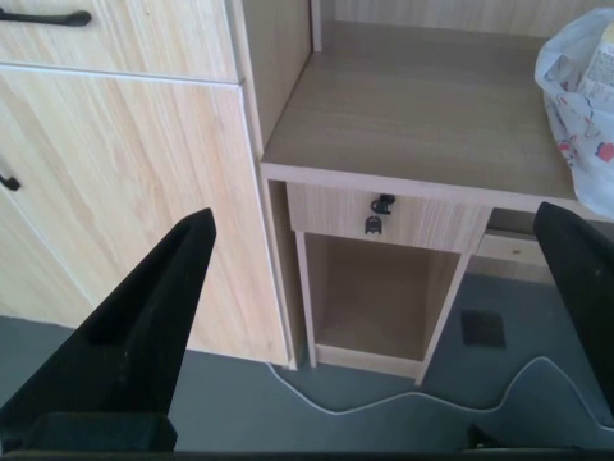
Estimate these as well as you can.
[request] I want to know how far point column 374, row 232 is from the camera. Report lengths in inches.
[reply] Roughly 21.8 inches
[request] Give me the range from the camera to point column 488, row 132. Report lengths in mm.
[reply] Roughly 545 millimeters
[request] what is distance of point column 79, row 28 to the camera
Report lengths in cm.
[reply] Roughly 43.9 centimeters
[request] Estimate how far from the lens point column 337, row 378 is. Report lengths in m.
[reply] Roughly 0.951 meters
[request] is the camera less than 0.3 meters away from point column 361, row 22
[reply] No
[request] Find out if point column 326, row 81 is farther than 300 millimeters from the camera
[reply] Yes
